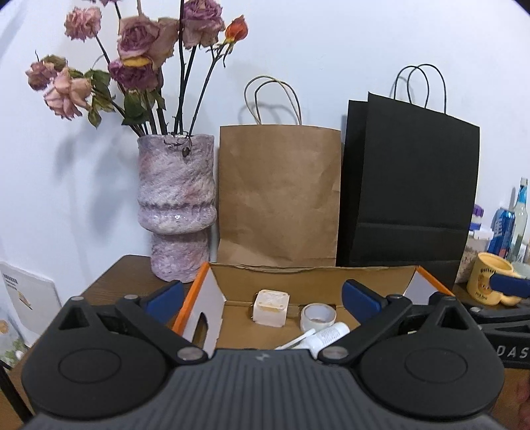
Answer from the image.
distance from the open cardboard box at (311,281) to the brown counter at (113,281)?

about 33.2 cm

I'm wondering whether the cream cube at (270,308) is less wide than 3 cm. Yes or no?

no

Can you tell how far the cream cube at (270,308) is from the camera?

about 29.7 cm

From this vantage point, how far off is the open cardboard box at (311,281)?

about 33.6 cm

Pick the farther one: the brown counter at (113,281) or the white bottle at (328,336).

the brown counter

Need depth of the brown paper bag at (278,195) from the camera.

about 39.2 cm

